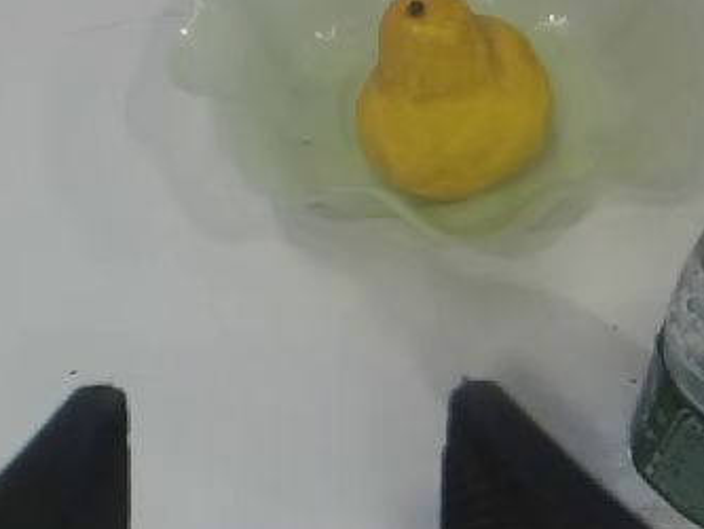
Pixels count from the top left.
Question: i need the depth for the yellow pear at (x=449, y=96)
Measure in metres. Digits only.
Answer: 0.369

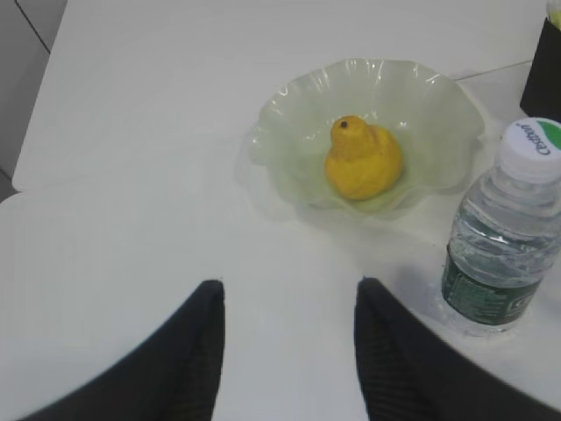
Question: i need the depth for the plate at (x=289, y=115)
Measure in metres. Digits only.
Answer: 0.478

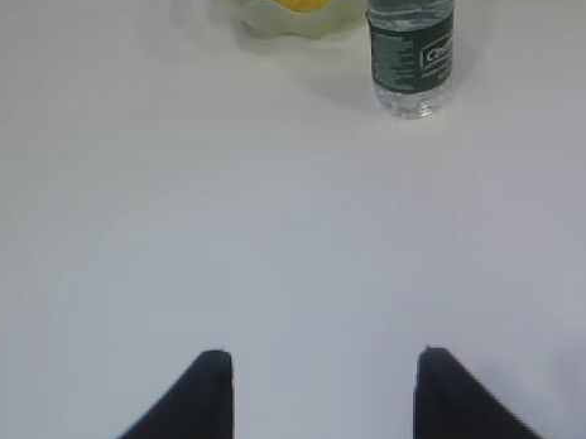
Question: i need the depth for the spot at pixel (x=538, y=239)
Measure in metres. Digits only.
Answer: 0.390

